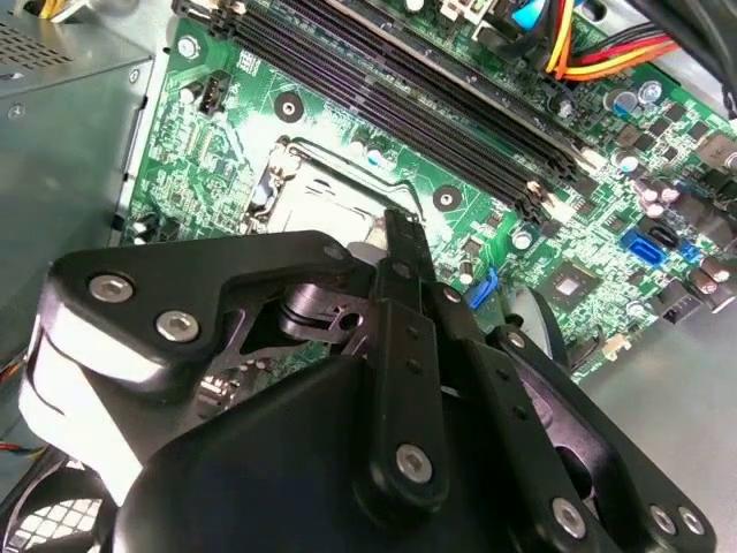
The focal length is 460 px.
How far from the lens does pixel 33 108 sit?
13.3 centimetres

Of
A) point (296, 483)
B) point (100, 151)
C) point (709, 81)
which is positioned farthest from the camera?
point (100, 151)

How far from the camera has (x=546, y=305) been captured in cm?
18.0

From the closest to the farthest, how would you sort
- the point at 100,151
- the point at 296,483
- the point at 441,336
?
the point at 296,483, the point at 441,336, the point at 100,151

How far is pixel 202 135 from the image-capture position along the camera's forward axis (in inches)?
7.63

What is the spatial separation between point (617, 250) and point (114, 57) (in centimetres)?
22.0

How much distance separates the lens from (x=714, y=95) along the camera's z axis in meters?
0.164

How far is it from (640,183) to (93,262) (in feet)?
0.618

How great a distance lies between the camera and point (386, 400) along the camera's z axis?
73 millimetres

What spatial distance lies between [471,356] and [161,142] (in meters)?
0.167

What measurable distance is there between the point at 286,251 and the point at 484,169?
0.357 ft

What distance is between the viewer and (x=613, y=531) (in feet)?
0.273

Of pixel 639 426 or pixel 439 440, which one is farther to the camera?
pixel 639 426

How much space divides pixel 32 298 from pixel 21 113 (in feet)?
0.310

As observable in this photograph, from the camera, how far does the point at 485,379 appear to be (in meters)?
0.091

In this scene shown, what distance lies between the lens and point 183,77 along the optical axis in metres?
0.182

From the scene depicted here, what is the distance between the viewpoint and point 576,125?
0.173 m

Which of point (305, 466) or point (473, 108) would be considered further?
point (473, 108)

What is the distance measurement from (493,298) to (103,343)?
165 millimetres

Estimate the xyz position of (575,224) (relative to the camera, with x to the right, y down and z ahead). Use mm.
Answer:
(90, -21, 196)

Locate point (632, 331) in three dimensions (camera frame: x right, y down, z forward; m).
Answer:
(0.129, 0.028, 0.220)

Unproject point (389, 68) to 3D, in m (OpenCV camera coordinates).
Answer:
(0.008, -0.075, 0.167)

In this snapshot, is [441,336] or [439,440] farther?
[441,336]
